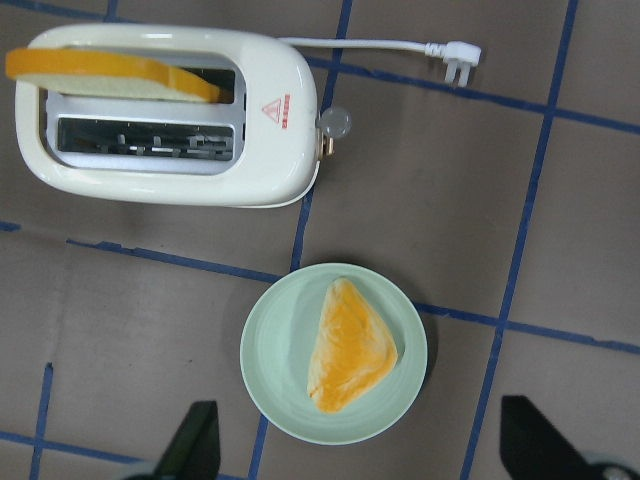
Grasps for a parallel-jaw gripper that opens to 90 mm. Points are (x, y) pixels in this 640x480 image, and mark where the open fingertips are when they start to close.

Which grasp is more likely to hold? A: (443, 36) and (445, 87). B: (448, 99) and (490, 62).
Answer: A

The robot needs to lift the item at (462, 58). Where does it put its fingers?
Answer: [[435, 82], [440, 36]]

